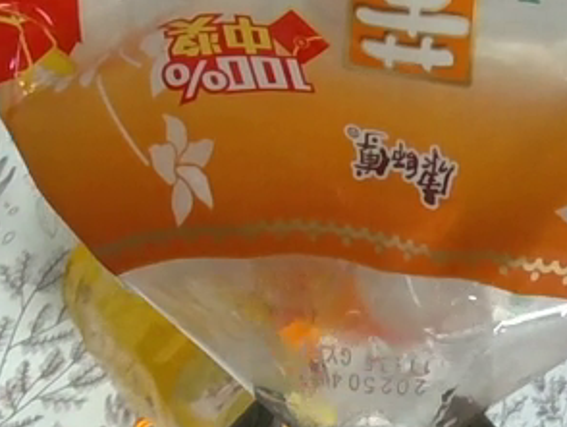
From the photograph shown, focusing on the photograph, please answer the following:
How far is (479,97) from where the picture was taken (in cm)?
10.5

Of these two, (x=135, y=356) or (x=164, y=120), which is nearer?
(x=164, y=120)

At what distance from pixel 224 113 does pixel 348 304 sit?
0.030 m

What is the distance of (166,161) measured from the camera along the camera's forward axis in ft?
0.335

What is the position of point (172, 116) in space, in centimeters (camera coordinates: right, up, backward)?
(-1.4, 1.2, -10.2)

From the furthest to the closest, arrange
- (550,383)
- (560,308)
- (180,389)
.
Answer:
(550,383) → (180,389) → (560,308)

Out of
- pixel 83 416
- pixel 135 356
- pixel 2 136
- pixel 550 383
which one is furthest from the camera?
pixel 550 383

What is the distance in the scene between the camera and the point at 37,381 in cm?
39.9

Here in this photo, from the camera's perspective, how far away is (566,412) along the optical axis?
55.2cm

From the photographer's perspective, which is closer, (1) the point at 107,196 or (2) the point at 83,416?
(1) the point at 107,196

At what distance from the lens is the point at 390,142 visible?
10.3 cm

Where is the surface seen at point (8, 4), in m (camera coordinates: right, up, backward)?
(-0.036, 0.027, -0.108)

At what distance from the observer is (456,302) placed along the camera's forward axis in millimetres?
100

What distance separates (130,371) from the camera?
275 millimetres

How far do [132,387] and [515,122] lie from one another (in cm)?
20.7

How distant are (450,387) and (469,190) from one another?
0.030 metres

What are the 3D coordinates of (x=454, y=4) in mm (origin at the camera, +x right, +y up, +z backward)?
(24, 29, -106)

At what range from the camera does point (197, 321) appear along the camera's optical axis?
10.9cm

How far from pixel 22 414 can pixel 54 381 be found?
0.023 m

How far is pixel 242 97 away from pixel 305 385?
41 mm

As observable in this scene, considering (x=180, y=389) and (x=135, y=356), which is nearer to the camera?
(x=180, y=389)

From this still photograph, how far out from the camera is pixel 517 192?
101 millimetres
